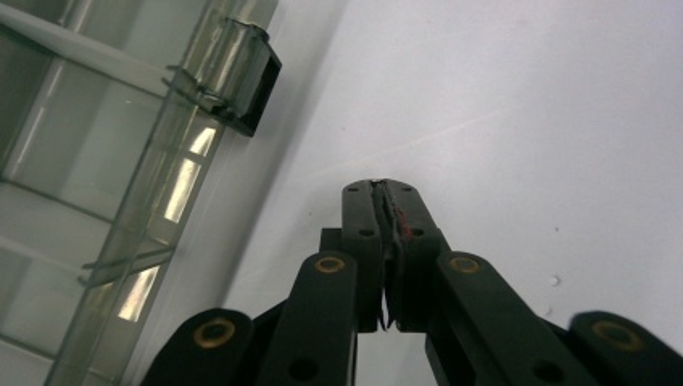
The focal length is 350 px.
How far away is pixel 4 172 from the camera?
11.7 centimetres

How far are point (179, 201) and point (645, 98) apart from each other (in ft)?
0.55

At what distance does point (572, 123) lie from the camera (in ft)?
0.41

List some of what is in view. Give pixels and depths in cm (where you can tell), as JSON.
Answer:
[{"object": "box wall", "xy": [173, 184]}, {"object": "latch", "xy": [245, 76], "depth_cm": 9.2}]

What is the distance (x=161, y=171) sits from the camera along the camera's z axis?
0.09 meters

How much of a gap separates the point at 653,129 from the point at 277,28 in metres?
0.14

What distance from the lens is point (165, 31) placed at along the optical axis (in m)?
0.12

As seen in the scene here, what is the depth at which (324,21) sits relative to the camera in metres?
0.12

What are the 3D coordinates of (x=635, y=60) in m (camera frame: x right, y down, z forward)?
(0.106, -0.048, 0.125)

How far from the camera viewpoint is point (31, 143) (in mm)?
119

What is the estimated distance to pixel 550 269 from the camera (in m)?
0.12

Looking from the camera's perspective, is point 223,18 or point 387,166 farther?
point 387,166

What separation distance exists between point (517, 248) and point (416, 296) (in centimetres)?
7.1

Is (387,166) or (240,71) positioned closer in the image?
(240,71)

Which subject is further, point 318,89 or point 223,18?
point 318,89

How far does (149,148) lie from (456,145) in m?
0.10

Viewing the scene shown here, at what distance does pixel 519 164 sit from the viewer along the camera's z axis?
123 millimetres

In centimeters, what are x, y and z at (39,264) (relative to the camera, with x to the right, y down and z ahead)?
(-10.2, 2.4, 11.7)
